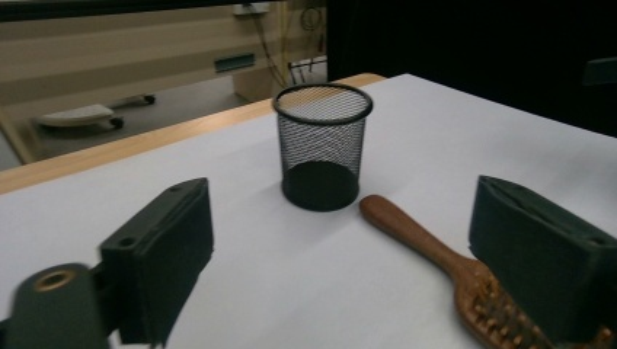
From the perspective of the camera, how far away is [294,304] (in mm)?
222

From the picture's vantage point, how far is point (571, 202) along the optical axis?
1.046ft

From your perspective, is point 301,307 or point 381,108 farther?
point 381,108

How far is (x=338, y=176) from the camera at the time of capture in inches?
11.22

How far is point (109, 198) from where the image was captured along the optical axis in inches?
12.33

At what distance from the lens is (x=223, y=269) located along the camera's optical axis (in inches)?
9.67

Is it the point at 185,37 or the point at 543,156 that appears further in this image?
the point at 185,37

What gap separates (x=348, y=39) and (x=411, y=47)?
0.346m

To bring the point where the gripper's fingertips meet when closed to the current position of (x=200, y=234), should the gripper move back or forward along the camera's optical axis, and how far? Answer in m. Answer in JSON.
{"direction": "back", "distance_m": 0.026}

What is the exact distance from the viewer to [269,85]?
1.770m

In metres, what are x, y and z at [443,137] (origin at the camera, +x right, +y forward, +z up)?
(0.186, 0.430, 0.050)

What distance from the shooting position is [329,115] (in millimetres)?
316

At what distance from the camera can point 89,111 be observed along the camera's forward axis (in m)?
1.631

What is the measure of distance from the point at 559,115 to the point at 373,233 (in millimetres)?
840

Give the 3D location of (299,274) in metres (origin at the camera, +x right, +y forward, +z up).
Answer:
(-0.006, 0.243, -0.078)

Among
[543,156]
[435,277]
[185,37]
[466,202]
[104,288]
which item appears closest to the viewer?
[104,288]

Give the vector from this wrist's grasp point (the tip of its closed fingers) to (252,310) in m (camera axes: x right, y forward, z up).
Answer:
(-0.049, 0.105, -0.088)

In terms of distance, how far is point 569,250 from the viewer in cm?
6.1

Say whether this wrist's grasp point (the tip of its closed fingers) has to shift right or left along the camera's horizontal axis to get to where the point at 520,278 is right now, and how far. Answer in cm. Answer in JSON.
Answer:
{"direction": "right", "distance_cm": 4.0}

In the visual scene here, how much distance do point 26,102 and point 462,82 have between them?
1.491 metres

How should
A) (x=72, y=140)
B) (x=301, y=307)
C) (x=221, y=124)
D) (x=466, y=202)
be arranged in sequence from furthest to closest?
(x=72, y=140)
(x=221, y=124)
(x=466, y=202)
(x=301, y=307)

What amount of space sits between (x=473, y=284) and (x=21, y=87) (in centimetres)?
143.5

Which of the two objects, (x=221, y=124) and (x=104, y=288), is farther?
(x=221, y=124)

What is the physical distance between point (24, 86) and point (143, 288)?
141.7cm

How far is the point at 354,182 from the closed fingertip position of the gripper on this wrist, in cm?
19.4

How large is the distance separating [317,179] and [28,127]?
1.448 metres

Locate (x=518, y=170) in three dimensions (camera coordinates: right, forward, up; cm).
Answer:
(24.7, 36.6, 0.3)
